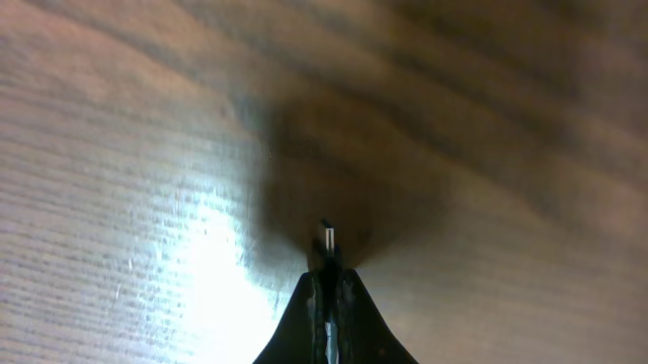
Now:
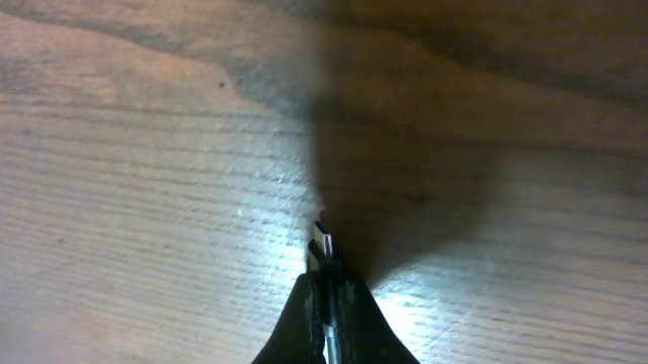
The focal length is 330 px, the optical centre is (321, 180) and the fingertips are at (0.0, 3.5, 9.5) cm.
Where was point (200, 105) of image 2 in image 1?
[196, 125]
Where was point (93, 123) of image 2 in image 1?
[67, 117]
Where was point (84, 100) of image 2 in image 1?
[65, 92]
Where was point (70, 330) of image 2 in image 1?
out of view
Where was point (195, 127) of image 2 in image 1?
[184, 144]
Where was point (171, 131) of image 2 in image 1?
[157, 142]
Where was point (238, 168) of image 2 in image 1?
[215, 188]
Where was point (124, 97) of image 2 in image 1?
[115, 100]
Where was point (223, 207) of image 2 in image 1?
[188, 222]
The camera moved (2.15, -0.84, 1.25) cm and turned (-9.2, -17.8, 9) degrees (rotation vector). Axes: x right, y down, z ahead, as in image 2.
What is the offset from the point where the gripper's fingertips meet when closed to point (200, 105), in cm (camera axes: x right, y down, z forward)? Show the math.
Match in image 1: (196, 125)
Lens distortion: small
With the camera's turn undone = (196, 125) rotated by (9.2, 17.8, -9) degrees = (291, 86)
Parallax in x = 291 − 200 = 91 px
Pixels from centre = 291 − 321 = -30 px
Depth = (focal length × move right − pixels from centre × move ahead) / parallax = (330 × 2.15 − (-30) × 1.25) / 91 = (709.5 − (-37.5)) / 91 = 747 / 91 = 8.2 cm
Right of the camera = (x − centre x) × depth / focal length = (200 − 321) × 8.2 / 330 = -3.0 cm
Down from the camera = (y − centre y) × depth / focal length = (105 − 180) × 8.2 / 330 = -1.9 cm
Offset = (right, down, depth) − fingertips = (-3.0, -1.9, 8.2) − (0.0, 3.5, 9.5) = (-3.0, -5.4, -1.3) cm
Between the fingers? no
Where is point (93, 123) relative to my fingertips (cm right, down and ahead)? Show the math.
Match in image 1: (67, 117)
Lens distortion: small
With the camera's turn undone = (67, 117) rotated by (9.2, 17.8, -9) degrees = (188, 104)
Parallax in x = 188 − 93 = 95 px
Pixels from centre = 188 − 321 = -133 px
Depth = (focal length × move right − pixels from centre × move ahead) / parallax = (330 × 2.15 − (-133) × 1.25) / 95 = (709.5 − (-166.25)) / 95 = 875.75 / 95 = 9.2 cm
Right of the camera = (x − centre x) × depth / focal length = (93 − 321) × 9.2 / 330 = -6.4 cm
Down from the camera = (y − centre y) × depth / focal length = (123 − 180) × 9.2 / 330 = -1.6 cm
Offset = (right, down, depth) − fingertips = (-6.4, -1.6, 9.2) − (0.0, 3.5, 9.5) = (-6.4, -5.1, -0.3) cm
Between the fingers? no
